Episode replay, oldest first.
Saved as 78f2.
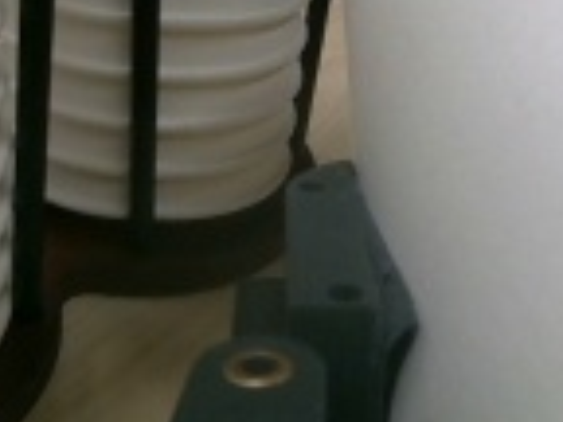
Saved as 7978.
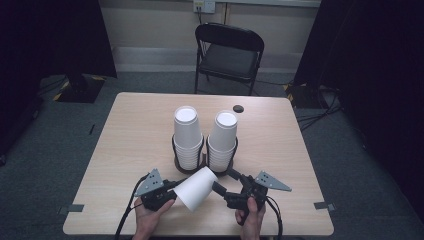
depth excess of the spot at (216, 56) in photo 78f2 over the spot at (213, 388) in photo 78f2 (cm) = 14
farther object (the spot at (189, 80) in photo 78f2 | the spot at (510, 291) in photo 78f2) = spot at (189, 80) in photo 78f2
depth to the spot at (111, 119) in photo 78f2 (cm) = 21
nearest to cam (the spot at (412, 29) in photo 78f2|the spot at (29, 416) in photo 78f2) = spot at (412, 29) in photo 78f2
